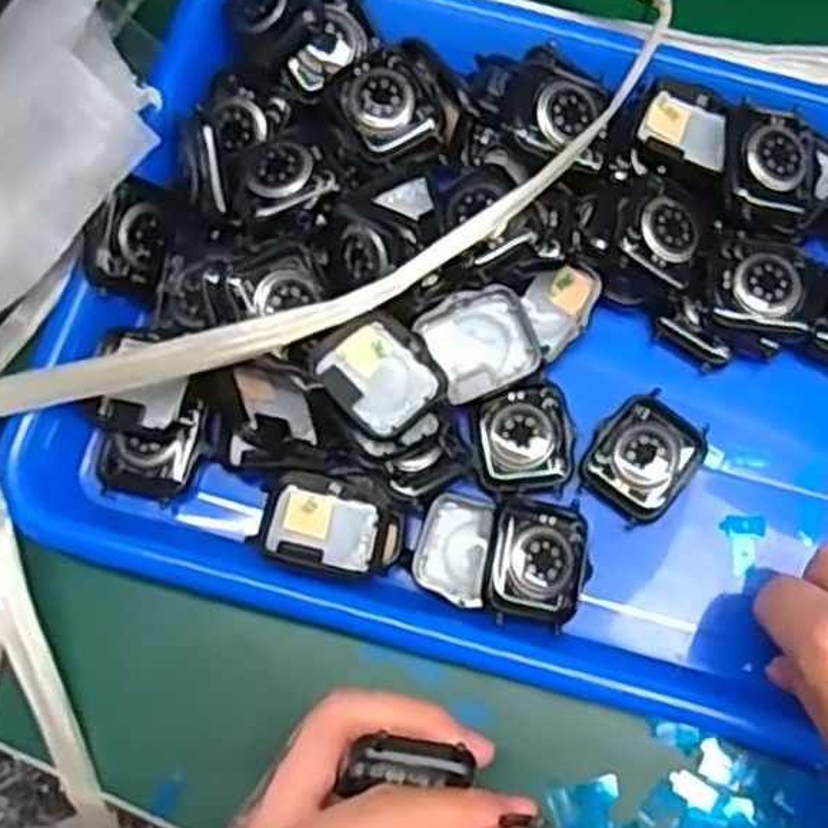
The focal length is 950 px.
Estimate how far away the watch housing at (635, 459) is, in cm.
36.0
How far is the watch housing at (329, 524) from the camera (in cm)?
34.3
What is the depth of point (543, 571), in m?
0.34
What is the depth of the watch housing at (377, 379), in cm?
34.0
